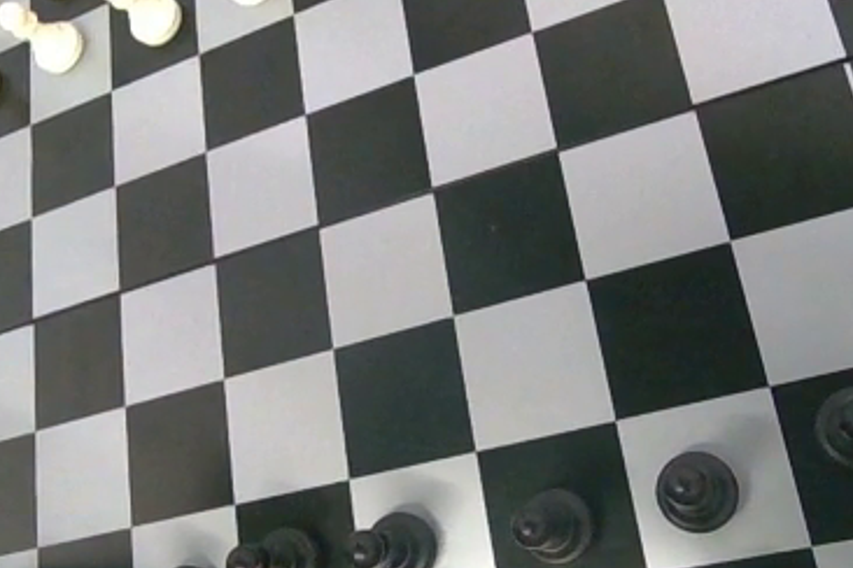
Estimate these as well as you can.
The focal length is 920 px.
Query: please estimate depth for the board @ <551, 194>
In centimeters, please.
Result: It's about 20.8 cm away.
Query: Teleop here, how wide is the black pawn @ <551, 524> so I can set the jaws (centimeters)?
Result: Around 1.5 cm, I'd say.
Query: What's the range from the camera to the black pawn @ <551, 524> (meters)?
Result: About 0.183 m.
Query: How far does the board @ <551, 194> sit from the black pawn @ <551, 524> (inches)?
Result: It's about 2.9 in.
